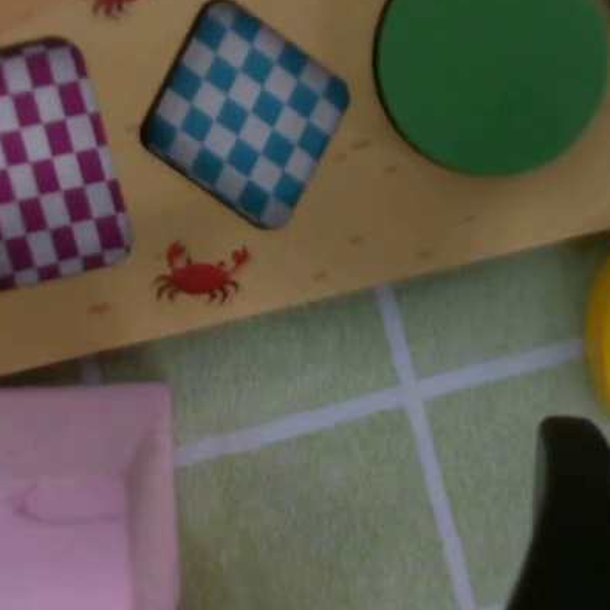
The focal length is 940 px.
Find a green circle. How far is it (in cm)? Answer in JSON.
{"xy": [490, 54], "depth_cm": 14.0}
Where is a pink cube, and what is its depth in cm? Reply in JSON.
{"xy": [39, 496], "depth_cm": 12.5}
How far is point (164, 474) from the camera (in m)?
0.151
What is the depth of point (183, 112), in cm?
14.7
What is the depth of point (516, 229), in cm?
15.1
